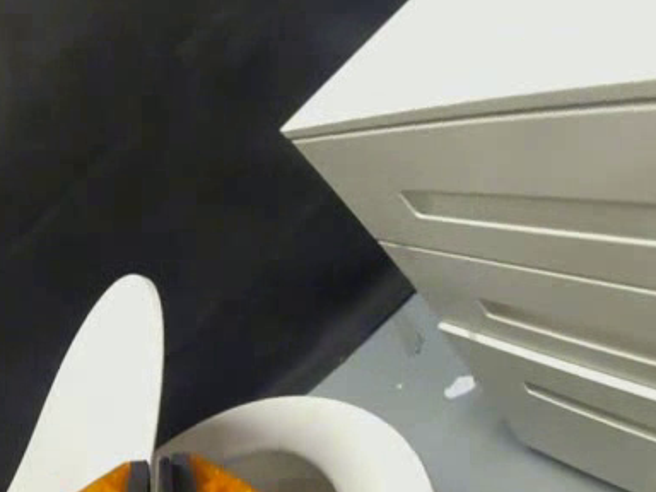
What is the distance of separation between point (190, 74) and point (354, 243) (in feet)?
1.90

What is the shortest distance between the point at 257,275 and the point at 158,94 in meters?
0.49

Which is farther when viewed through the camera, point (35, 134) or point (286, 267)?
point (286, 267)

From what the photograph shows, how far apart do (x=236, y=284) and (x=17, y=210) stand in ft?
1.61

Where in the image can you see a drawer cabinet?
(639, 257)

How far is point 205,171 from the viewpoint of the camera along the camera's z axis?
1.07 metres

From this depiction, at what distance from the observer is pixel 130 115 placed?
3.167 ft

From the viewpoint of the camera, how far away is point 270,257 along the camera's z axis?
1197mm

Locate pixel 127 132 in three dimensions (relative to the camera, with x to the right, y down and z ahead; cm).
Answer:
(-37.1, -24.9, 96.9)

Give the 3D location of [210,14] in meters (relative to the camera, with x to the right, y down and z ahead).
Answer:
(-0.209, -0.536, 1.004)

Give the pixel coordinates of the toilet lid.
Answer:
(84, 422)

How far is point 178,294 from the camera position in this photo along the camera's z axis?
110.9 cm

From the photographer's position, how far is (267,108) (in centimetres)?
111.2

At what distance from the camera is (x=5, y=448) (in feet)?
3.34

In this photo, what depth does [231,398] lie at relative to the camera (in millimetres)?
1251

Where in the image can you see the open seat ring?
(374,460)

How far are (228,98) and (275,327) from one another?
59.2cm

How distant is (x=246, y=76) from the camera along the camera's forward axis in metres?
1.07
